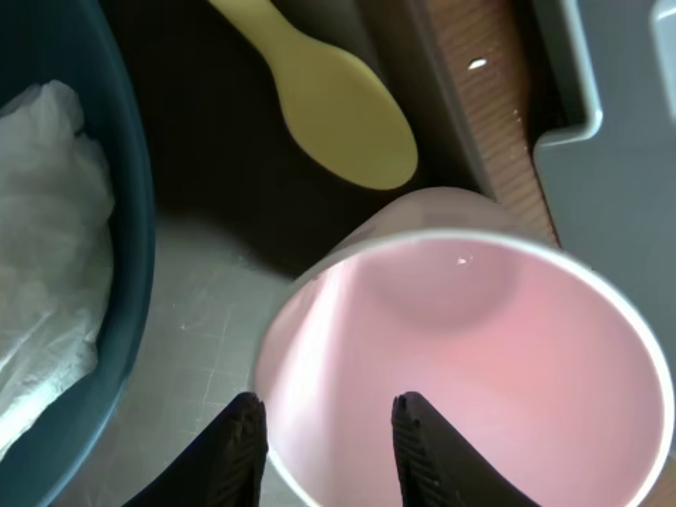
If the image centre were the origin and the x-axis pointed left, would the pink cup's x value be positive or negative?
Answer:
Negative
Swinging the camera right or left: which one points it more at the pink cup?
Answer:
Right
